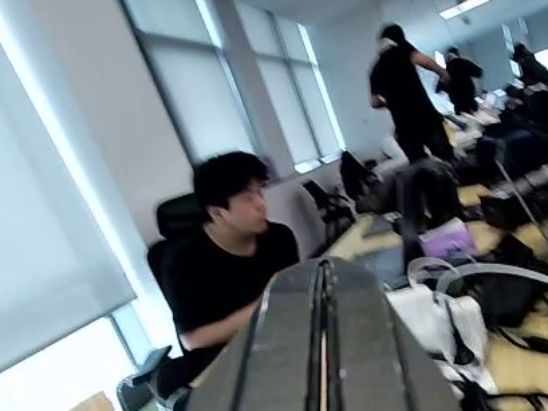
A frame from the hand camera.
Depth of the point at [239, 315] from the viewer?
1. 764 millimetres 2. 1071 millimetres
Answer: 2
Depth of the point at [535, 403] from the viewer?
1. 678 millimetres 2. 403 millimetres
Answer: 2
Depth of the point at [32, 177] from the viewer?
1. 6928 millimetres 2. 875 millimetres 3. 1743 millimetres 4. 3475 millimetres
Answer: 3
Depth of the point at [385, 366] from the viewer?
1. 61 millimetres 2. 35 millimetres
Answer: 1
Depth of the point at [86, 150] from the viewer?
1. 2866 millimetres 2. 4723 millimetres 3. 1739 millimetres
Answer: 3
